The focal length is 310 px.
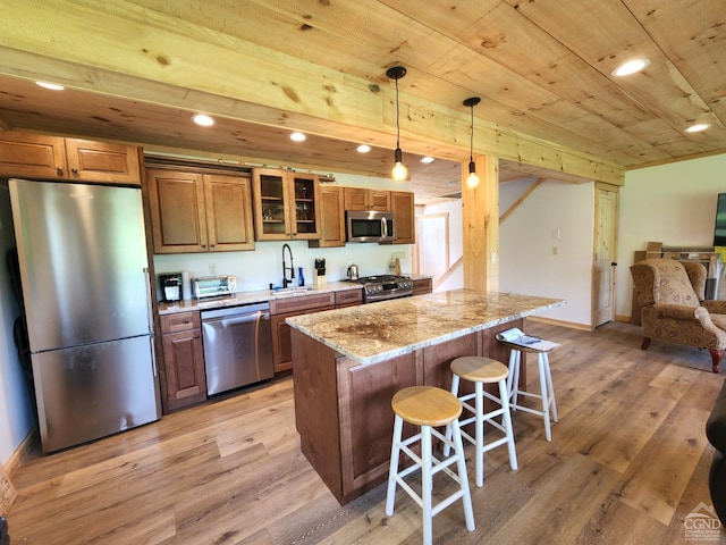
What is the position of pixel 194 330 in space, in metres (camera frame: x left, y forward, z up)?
(1.47, 2.67, -0.51)

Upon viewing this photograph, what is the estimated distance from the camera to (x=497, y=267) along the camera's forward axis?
10.0ft

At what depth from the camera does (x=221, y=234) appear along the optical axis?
3.13 metres

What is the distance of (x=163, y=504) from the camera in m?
1.69

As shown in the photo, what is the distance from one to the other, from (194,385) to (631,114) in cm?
462

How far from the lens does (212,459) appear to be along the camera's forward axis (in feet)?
6.69

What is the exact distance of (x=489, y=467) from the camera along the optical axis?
1.87 m

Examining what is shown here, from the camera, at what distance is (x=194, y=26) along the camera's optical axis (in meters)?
1.51

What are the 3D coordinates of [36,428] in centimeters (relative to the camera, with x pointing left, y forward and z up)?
(247, 232, -118)

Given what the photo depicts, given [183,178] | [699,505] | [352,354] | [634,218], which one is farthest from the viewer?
[634,218]

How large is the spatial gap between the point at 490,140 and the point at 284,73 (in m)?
1.98

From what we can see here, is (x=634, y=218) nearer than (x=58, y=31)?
No

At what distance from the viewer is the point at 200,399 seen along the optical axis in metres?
2.76

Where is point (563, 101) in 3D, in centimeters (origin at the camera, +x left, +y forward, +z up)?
(-162, 249, 139)

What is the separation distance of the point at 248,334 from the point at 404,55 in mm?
2545

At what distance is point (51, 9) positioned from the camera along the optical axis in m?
1.28

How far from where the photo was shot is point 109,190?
7.27ft

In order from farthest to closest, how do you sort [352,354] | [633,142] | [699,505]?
[633,142], [699,505], [352,354]

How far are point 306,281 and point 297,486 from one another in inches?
97.4

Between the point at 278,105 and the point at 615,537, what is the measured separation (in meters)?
2.75

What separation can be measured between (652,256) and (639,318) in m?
0.94

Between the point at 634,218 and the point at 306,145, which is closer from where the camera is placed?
the point at 306,145

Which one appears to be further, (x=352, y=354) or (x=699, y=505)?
(x=699, y=505)
